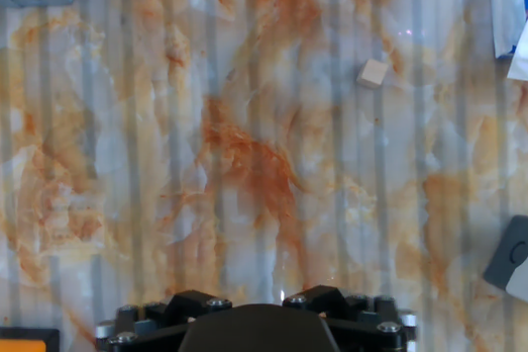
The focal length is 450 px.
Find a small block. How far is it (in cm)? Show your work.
Pixel: (372, 75)
Opposite edges: (361, 69), (384, 78)
Size in pixels = √((384 − 361)² + (78 − 69)²) = 25 px
Real size ≈ 2.3 cm
Distance from the camera = focal length × real size / size in pixels = 450 × 2.3 / 25 = 41.4 cm
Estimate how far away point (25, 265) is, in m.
0.444
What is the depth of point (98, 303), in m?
0.445
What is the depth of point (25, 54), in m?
0.441
